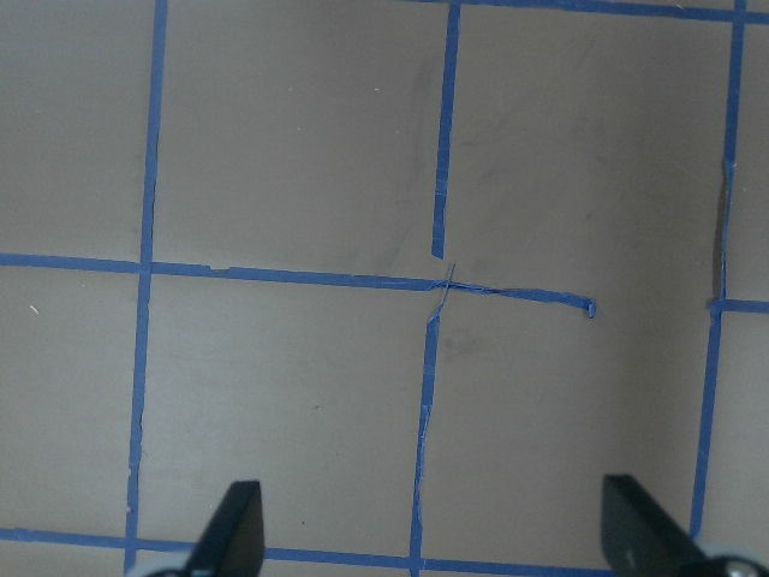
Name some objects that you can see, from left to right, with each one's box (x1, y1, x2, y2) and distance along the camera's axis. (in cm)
- blue tape: [0, 254, 139, 274], 46.2 cm
- blue tape: [0, 528, 125, 548], 47.2 cm
- blue tape: [135, 539, 195, 552], 47.3 cm
- blue tape: [266, 548, 410, 569], 47.2 cm
- blue tape: [711, 299, 769, 314], 45.9 cm

